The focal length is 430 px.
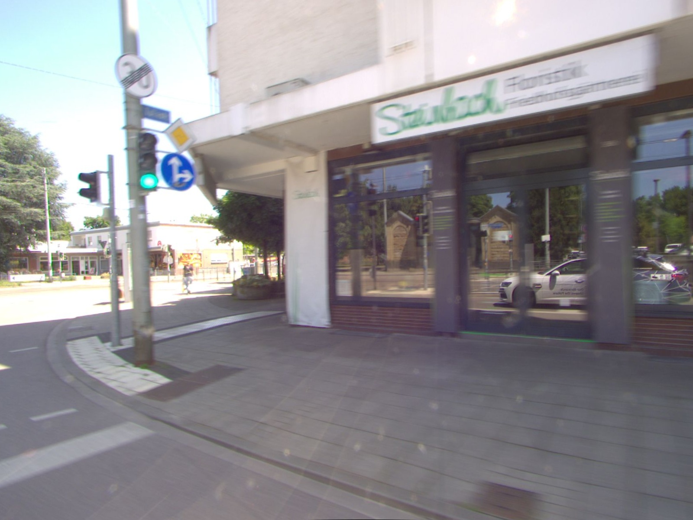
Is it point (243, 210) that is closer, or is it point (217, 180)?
point (217, 180)

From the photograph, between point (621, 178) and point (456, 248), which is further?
point (456, 248)

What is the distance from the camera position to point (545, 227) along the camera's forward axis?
447 inches

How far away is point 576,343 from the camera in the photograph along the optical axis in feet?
18.8

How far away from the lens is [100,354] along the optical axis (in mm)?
7426

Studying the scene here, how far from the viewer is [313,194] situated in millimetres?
8263

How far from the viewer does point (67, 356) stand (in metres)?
7.46

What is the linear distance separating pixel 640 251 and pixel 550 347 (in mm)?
1683

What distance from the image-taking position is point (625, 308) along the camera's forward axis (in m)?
5.35

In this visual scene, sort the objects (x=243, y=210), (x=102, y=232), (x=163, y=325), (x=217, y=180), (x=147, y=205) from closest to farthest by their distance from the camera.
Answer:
(x=147, y=205) → (x=163, y=325) → (x=217, y=180) → (x=243, y=210) → (x=102, y=232)

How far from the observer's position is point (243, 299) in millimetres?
14981

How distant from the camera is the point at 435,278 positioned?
682cm

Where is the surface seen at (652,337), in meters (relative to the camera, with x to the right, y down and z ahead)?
(3.94, 0.96, 5.33)

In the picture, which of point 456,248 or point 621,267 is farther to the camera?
point 456,248

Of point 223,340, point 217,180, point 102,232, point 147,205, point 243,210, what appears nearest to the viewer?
point 147,205

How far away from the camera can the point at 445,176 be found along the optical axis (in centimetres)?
668

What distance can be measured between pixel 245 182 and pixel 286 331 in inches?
151

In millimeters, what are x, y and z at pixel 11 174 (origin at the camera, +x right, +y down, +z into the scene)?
(-37088, -9037, 48651)

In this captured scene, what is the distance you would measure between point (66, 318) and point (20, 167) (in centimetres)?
4706

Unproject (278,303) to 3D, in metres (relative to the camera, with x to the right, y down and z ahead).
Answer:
(-2.14, 1.33, 13.48)

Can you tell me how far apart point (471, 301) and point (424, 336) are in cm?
96

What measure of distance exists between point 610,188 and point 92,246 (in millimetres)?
75171

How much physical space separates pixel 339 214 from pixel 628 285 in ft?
16.5
